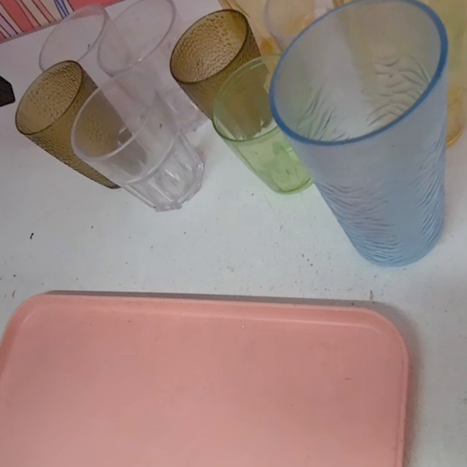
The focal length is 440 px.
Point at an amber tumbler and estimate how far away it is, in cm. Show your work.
Location: (215, 46)
Opposite edges: (184, 91), (243, 15)
Span in the image = sqrt((243 - 184)^2 + (91 - 15)^2) = 96 px
Physical span ≈ 8.0 cm
Depth = focal length * physical span / span in the image = 440 * 8.0 / 96 = 36.7 cm
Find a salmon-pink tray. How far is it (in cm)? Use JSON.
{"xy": [206, 423], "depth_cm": 31.5}
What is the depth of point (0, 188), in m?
0.545
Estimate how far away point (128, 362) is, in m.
0.363
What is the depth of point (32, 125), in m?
0.386
